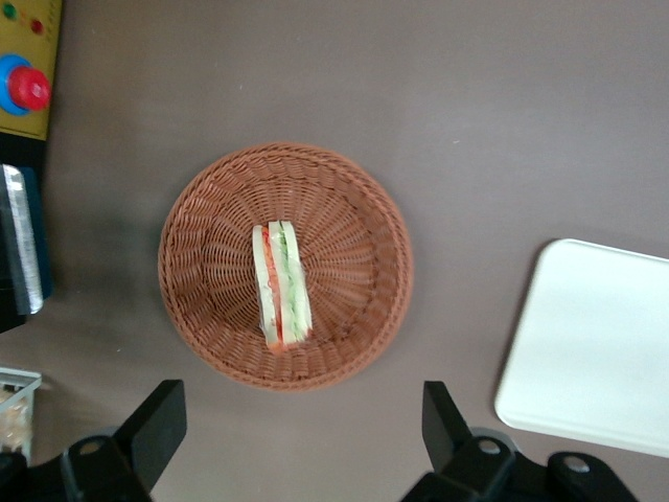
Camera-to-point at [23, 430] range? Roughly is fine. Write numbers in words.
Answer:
Fifty-two centimetres
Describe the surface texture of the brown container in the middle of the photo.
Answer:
It has a woven, wicker-like texture.
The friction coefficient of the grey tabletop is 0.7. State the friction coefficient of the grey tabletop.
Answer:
The friction coefficient of the grey tabletop is 0.7.
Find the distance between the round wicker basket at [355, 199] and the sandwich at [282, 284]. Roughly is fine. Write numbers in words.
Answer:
Thirteen centimetres
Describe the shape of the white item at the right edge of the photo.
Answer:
It is a rectangle with rounded corners.
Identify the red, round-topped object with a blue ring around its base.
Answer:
A push button
